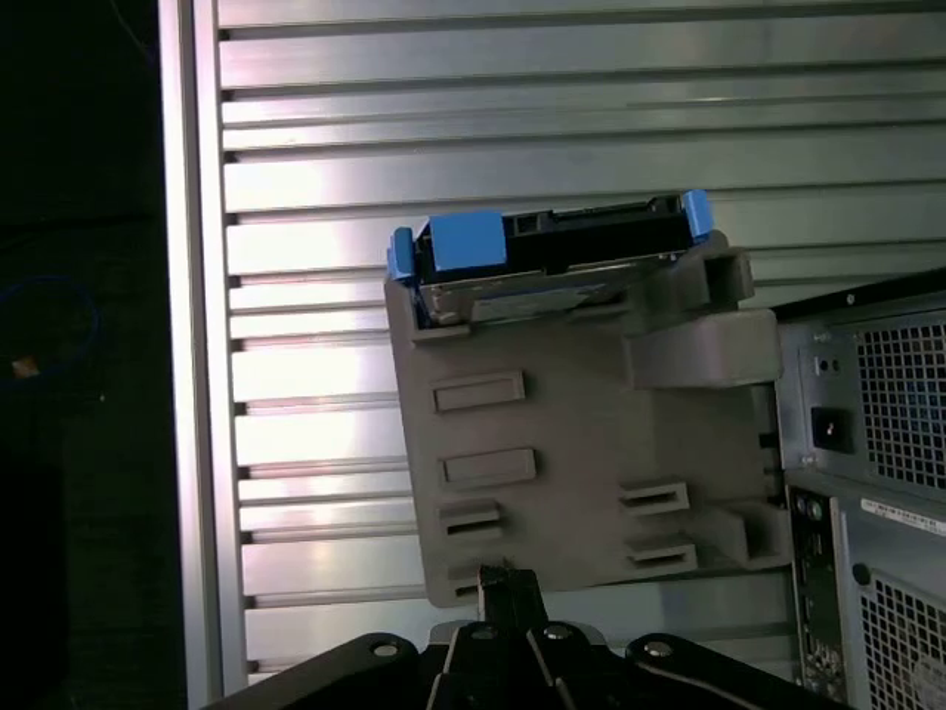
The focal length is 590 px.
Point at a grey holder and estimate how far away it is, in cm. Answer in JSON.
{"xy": [583, 443], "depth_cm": 35.9}
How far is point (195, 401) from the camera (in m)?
0.362
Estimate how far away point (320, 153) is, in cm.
36.9
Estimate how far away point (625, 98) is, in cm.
37.4
